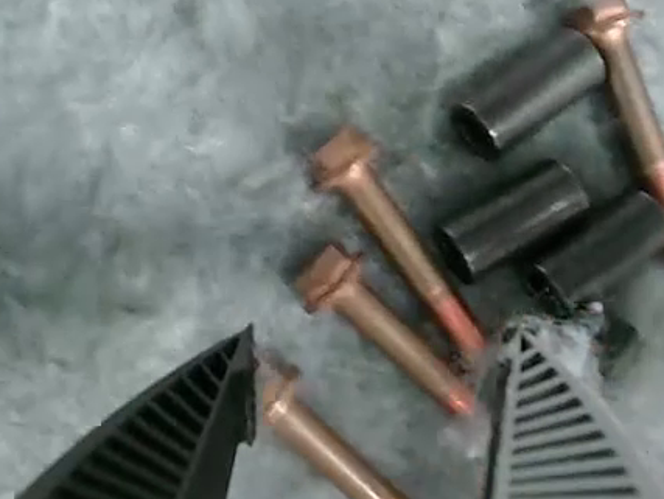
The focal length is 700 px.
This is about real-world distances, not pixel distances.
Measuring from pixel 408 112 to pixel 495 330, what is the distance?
0.061 meters

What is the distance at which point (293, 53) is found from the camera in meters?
0.181

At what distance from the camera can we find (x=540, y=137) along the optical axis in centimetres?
18.9

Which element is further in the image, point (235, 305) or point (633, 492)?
point (235, 305)

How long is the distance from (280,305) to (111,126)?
0.062 metres

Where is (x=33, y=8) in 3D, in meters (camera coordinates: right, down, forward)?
(-0.076, -0.061, 0.173)

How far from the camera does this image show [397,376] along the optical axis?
7.15 inches

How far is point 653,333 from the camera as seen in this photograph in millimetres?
191

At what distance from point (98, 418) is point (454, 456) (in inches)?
3.56

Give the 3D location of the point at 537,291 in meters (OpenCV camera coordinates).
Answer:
(0.052, 0.011, 0.183)

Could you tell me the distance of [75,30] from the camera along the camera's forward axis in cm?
17.4

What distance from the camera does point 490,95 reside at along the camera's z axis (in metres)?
0.175

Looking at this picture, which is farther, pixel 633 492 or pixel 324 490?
pixel 324 490

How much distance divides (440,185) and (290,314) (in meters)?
0.051

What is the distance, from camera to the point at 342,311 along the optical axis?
0.572 feet

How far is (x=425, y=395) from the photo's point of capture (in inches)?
7.18

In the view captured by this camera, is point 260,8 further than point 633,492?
Yes

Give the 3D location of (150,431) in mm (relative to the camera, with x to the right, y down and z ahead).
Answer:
(-27, 27, 103)

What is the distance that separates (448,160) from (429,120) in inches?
0.46

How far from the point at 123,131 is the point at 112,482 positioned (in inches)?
4.13

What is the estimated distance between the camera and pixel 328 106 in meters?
0.182
